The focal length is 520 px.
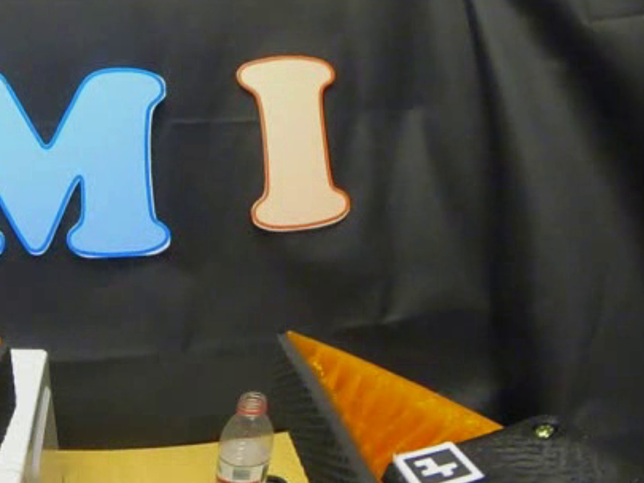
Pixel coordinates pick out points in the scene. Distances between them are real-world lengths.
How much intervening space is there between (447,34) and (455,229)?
396mm

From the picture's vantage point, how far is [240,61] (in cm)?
72.9

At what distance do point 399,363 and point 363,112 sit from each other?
0.51 m

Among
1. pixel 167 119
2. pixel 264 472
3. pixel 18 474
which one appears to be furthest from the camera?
pixel 167 119

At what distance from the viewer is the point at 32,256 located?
0.62m

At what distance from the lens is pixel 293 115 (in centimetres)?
78.2

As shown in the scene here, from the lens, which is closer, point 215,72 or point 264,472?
point 264,472

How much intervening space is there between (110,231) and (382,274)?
0.47 meters

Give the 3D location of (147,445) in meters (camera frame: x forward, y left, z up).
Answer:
(0.737, 0.241, -0.386)

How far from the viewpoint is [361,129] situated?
841 mm

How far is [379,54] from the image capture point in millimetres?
842

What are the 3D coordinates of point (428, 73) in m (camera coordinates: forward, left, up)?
(0.875, -0.209, 0.323)

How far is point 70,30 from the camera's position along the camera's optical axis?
0.59 meters

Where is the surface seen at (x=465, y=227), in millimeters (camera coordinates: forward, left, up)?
(916, -265, 15)

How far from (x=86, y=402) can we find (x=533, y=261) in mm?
757

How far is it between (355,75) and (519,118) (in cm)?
31.0

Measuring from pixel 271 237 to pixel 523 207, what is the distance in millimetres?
443

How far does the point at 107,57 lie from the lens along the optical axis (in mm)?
630

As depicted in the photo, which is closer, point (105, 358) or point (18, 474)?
point (18, 474)

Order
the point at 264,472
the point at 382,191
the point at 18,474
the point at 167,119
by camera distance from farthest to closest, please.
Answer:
the point at 382,191 → the point at 167,119 → the point at 264,472 → the point at 18,474

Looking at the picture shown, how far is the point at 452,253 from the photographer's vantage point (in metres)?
0.92

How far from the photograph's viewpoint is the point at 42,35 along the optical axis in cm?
57.6
